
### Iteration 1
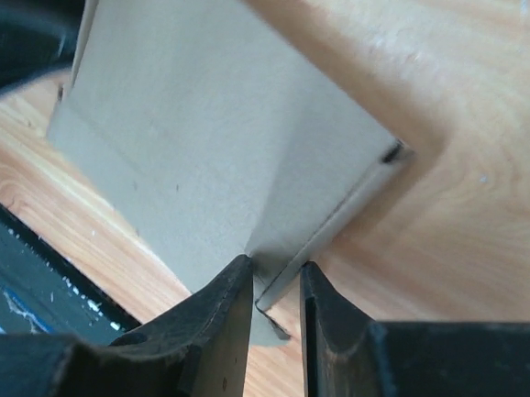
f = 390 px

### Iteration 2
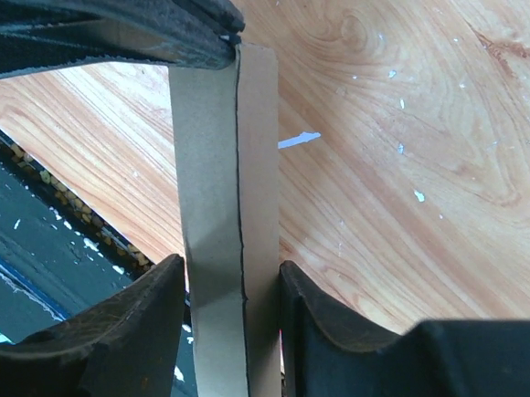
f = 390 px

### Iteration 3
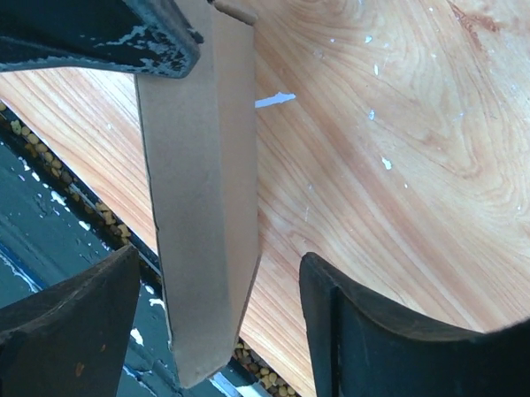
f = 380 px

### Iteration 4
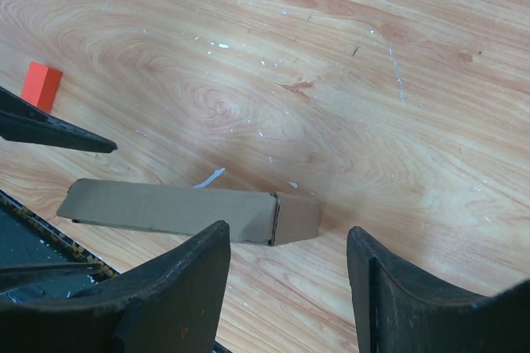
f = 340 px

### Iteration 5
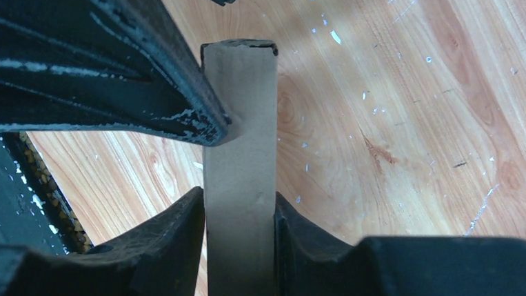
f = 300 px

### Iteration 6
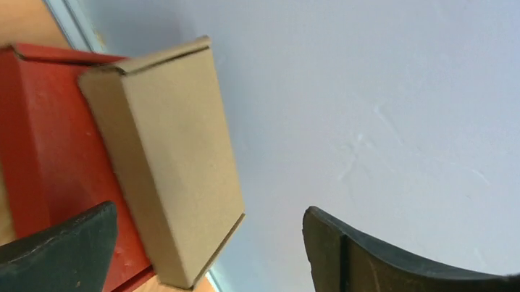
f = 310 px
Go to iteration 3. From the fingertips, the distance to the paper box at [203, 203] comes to 0.03 m.
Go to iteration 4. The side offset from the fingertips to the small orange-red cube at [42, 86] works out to 0.23 m to the left.
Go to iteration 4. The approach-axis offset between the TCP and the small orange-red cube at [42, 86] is 0.19 m.
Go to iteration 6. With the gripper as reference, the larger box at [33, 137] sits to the left.
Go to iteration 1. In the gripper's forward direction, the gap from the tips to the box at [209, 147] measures 0.04 m.
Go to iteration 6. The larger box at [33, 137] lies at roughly 0.13 m from the camera.
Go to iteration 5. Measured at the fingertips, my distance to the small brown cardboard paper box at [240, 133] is 0.06 m.
